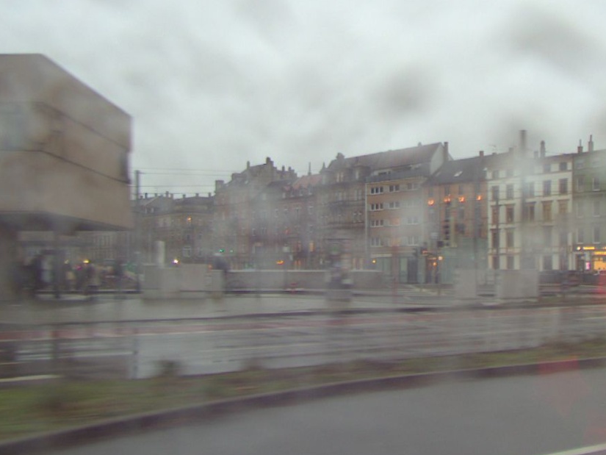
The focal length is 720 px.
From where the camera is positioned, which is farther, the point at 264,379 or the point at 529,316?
the point at 529,316

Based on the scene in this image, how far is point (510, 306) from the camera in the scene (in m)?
27.8

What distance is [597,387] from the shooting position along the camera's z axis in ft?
26.6

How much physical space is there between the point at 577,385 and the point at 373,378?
2.36 meters

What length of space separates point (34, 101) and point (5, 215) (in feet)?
15.3

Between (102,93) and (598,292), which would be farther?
(598,292)

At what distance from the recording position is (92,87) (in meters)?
27.3

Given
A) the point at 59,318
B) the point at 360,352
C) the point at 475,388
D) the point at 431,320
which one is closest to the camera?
the point at 475,388

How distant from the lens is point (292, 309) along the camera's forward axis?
22.6 m

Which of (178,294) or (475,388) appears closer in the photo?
(475,388)

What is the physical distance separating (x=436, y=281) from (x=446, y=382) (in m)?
33.0

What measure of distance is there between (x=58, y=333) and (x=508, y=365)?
9.22 m

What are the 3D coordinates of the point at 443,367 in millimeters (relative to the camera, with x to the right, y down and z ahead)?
(1749, 1670, 8862)

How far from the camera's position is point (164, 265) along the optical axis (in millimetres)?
31073

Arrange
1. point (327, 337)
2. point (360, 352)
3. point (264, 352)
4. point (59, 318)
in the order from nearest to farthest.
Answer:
point (264, 352) < point (360, 352) < point (59, 318) < point (327, 337)

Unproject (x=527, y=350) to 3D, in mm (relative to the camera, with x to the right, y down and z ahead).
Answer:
(3617, 1904, 11403)

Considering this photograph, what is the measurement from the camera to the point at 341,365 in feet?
31.3

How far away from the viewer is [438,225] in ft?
135

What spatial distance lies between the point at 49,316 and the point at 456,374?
548 inches

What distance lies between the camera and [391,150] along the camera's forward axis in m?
41.2

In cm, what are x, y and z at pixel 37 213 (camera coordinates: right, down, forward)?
(-889, -43, 2481)

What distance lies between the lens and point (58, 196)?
948 inches

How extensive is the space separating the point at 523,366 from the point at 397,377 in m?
2.11
